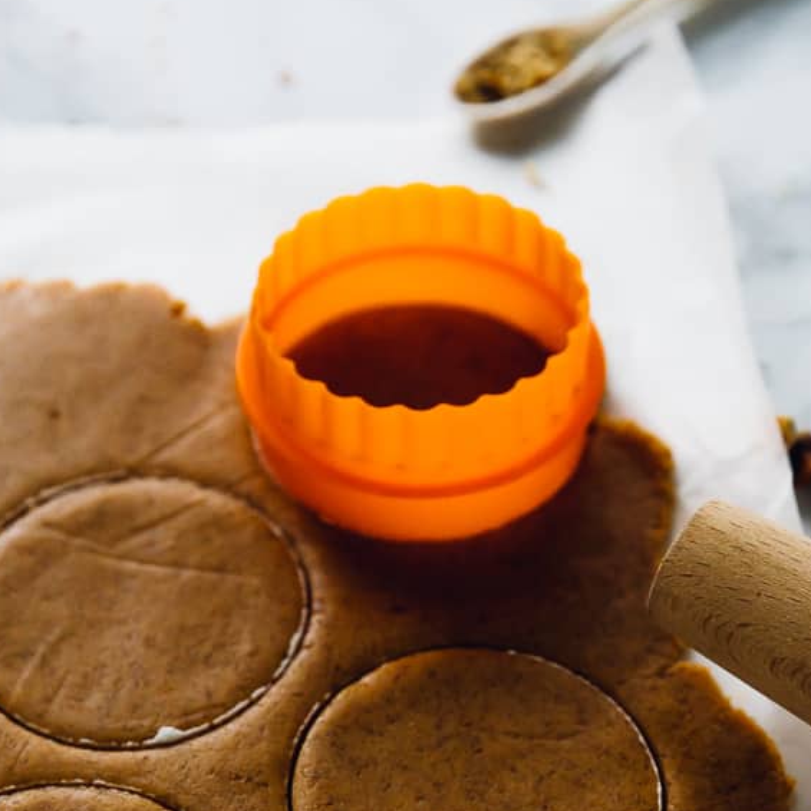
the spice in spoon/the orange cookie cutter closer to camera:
orange cookie cutter
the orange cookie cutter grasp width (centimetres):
7.1
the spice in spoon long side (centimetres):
2.9
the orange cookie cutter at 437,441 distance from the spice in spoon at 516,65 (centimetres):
13.0
